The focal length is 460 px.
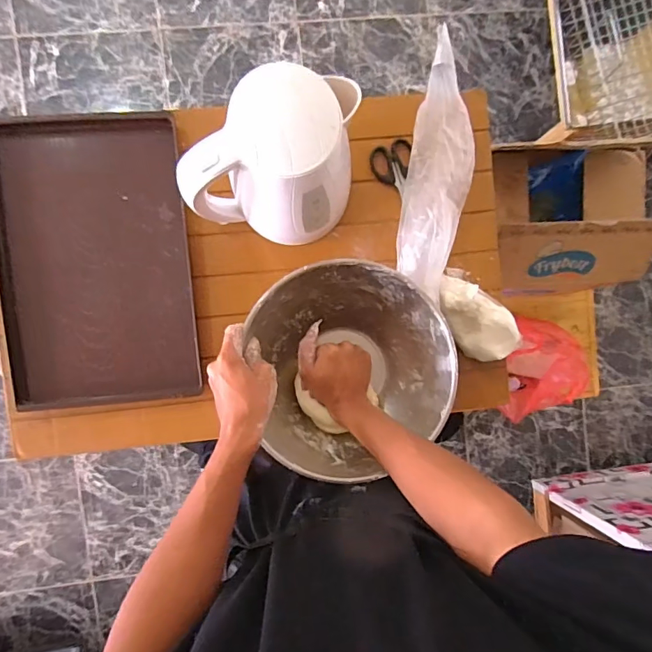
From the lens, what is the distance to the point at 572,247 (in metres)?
0.830

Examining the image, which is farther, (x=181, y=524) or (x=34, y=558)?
(x=34, y=558)

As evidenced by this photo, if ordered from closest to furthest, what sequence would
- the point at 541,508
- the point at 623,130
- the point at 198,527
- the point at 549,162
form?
the point at 198,527 < the point at 549,162 < the point at 623,130 < the point at 541,508

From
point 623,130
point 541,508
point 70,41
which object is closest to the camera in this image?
point 623,130

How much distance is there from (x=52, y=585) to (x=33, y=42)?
153.5cm

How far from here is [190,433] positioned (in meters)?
0.624

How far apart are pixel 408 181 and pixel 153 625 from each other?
0.568 meters

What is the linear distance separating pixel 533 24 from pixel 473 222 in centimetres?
111.8

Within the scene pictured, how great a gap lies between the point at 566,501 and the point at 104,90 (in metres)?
1.685

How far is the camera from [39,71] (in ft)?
4.550

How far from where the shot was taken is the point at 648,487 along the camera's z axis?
1.150 meters

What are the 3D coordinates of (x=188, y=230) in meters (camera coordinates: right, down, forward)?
(-0.180, -0.122, 0.639)

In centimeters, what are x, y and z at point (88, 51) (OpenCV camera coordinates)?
(-64.8, -74.2, 138.8)

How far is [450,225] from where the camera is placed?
61.5cm

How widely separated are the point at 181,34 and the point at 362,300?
1188mm

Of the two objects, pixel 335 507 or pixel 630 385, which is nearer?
pixel 335 507

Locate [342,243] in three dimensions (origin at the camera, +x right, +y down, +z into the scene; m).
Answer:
(0.025, -0.108, 0.650)

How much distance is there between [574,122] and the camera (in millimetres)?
1107

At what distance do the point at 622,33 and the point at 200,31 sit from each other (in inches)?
42.27

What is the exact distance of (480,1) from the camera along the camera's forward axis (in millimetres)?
1433

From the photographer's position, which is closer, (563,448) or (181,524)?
(181,524)

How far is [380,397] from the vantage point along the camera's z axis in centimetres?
64.2

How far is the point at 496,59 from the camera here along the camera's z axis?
4.632ft
